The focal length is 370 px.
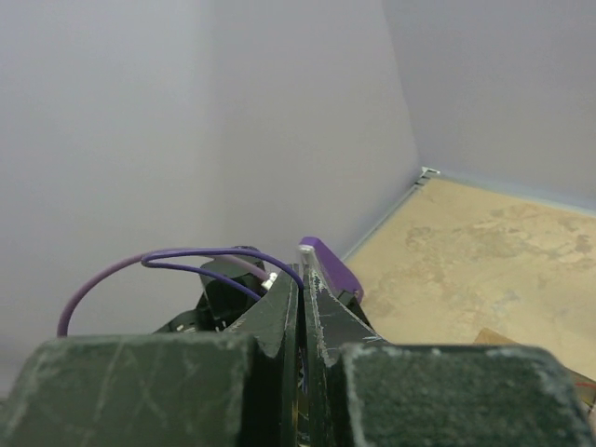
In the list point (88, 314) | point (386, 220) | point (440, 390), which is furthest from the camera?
point (386, 220)

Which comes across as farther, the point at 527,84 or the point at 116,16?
the point at 527,84

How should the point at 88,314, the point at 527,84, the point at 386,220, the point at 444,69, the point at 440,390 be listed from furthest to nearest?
1. the point at 386,220
2. the point at 444,69
3. the point at 527,84
4. the point at 88,314
5. the point at 440,390

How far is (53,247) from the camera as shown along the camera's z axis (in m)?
0.585

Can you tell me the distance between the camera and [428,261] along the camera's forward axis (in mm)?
815

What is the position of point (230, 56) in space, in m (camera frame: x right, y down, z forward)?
(-0.134, -0.309, 0.652)

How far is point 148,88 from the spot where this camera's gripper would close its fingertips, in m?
0.566

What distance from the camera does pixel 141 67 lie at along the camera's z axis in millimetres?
576

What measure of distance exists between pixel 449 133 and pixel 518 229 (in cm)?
29.3

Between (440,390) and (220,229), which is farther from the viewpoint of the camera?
(220,229)

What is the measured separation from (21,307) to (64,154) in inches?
10.19

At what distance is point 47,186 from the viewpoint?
55.4 cm

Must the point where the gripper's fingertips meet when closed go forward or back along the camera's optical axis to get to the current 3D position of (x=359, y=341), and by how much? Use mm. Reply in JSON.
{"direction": "back", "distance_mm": 116}

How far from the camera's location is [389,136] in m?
0.954

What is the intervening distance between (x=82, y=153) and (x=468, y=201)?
0.820 metres

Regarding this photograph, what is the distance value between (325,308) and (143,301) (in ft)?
2.281

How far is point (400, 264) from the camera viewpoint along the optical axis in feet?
2.767

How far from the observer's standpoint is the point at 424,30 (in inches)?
30.81

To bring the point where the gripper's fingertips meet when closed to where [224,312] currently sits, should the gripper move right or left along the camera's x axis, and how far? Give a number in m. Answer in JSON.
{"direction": "left", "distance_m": 0.085}

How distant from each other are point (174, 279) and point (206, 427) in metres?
0.748

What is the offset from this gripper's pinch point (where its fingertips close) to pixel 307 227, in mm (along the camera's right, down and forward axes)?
(7, -21, 735)

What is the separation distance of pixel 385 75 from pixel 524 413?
95.1 cm

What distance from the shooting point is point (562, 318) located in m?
0.615

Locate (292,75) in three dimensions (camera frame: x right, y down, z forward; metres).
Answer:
(-0.025, -0.309, 0.736)

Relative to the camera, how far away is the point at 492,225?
31.96 inches

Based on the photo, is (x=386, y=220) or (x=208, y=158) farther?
(x=386, y=220)

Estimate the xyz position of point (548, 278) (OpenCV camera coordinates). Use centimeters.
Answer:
(45.1, 9.3, 67.4)
